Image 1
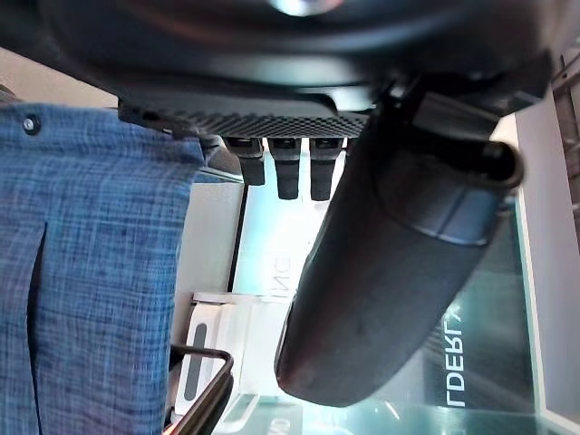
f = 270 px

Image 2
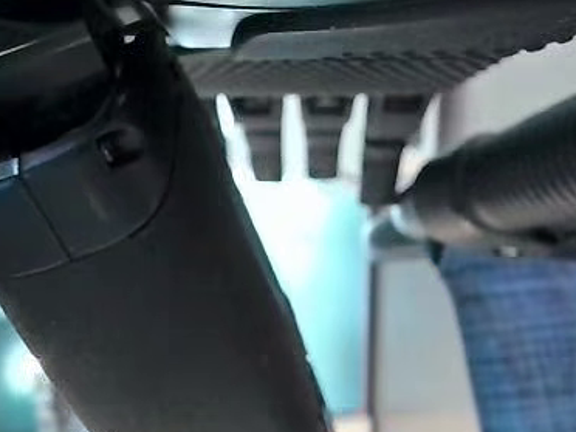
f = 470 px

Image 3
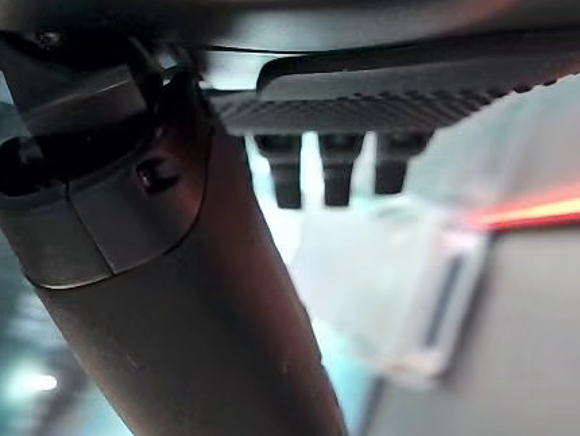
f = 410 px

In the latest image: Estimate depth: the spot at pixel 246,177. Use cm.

7 cm

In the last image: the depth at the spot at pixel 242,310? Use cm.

6 cm

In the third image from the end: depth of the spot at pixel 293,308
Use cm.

8 cm

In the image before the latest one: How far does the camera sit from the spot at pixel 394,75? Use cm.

8 cm

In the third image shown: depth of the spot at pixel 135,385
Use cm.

6 cm

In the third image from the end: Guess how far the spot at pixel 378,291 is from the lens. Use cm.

6 cm

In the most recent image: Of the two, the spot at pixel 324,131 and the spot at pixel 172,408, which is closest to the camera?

The spot at pixel 172,408

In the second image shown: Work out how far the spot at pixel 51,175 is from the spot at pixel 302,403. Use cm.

5 cm

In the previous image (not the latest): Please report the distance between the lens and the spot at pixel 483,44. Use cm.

6 cm

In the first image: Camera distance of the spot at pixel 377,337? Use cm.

7 cm

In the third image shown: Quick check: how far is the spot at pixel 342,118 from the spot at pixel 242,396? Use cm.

5 cm

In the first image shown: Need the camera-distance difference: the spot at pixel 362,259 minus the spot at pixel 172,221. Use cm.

-14 cm

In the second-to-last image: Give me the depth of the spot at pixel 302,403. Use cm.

7 cm

